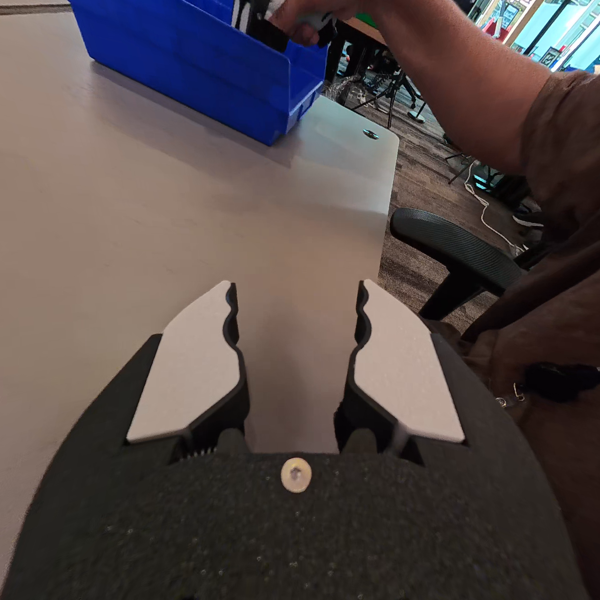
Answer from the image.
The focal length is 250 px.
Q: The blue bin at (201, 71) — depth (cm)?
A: ~30.8 centimeters.
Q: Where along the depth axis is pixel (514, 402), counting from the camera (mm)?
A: ~248 millimeters.
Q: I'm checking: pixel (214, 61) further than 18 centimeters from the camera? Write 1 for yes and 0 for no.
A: 1
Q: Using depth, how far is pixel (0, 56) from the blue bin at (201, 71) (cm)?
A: ~22.0 centimeters.
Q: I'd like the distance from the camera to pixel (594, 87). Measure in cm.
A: ~23.2 centimeters.
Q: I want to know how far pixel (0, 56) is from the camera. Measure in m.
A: ~0.285 meters.
